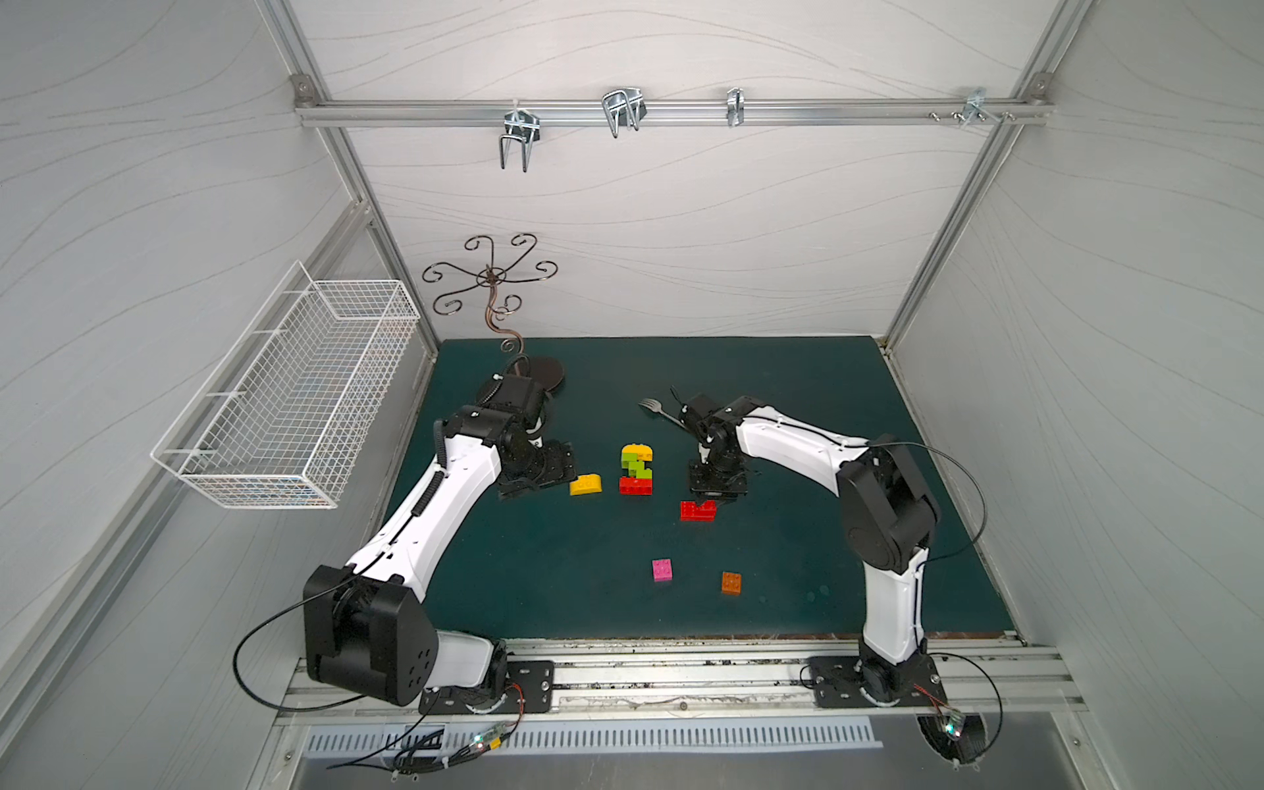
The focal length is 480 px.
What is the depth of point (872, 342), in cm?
126.3
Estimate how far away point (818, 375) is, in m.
1.185
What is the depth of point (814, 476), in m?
0.592
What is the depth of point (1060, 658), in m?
0.785
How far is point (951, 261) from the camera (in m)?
1.049
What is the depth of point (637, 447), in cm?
100.2
